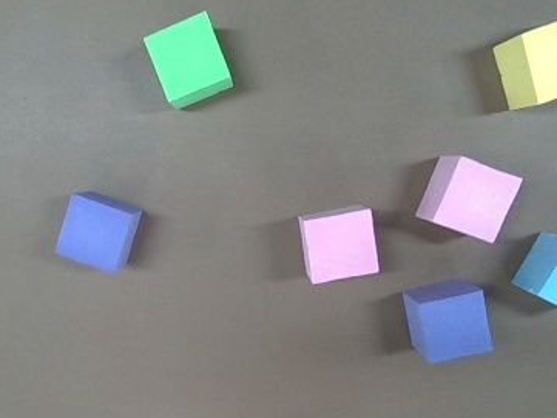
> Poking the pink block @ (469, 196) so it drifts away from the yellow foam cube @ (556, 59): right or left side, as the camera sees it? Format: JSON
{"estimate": "right"}
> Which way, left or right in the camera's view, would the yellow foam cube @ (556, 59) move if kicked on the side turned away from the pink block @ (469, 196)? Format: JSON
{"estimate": "left"}
